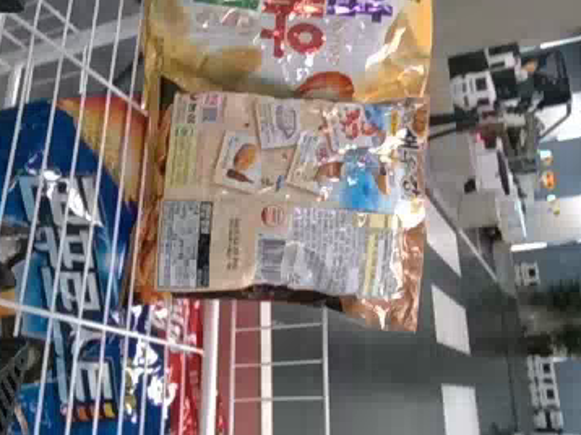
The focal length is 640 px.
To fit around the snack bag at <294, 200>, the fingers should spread 18.7 centimeters.
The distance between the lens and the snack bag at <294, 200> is 43.5 centimeters.
